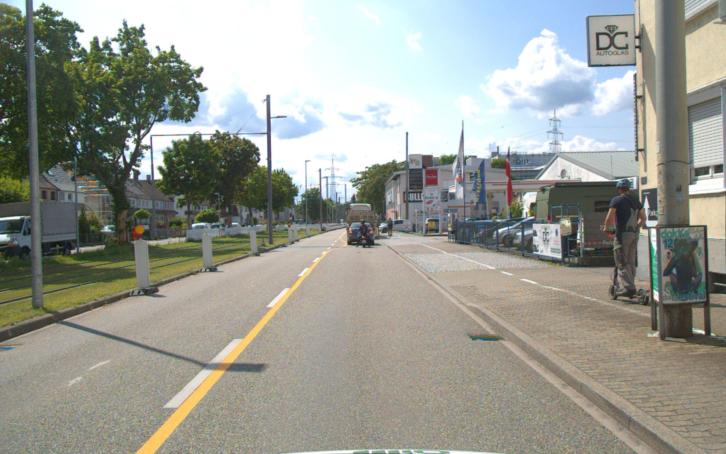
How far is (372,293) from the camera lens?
528 inches

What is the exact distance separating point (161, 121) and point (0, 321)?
32.7 m

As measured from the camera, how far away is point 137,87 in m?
37.4

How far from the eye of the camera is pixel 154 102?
1575 inches

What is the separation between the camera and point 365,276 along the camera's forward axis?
56.1ft

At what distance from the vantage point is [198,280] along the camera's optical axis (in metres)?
17.1

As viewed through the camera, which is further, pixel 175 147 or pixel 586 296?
pixel 175 147

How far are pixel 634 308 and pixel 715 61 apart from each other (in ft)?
14.5

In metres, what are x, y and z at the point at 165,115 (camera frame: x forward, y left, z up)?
(40.40, 13.43, 6.79)

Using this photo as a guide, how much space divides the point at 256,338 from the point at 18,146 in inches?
863

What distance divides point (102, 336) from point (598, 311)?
7.33m

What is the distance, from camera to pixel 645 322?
8147 mm

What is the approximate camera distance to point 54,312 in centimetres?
1080

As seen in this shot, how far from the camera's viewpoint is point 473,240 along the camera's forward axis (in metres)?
32.7

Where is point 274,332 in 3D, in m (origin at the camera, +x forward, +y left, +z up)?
(8.47, 1.31, -1.45)

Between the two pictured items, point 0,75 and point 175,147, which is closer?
point 0,75

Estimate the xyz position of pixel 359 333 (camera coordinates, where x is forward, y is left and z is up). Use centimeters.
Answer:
(861, 14, -148)

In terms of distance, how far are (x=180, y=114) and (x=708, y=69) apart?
3519cm

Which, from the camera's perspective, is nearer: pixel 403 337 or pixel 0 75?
pixel 403 337

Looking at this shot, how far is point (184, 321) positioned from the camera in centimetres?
962

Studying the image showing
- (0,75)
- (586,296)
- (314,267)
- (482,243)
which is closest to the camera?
(586,296)

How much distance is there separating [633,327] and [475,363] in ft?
8.03

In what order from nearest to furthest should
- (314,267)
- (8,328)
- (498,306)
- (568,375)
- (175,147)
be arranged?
(568,375) < (8,328) < (498,306) < (314,267) < (175,147)
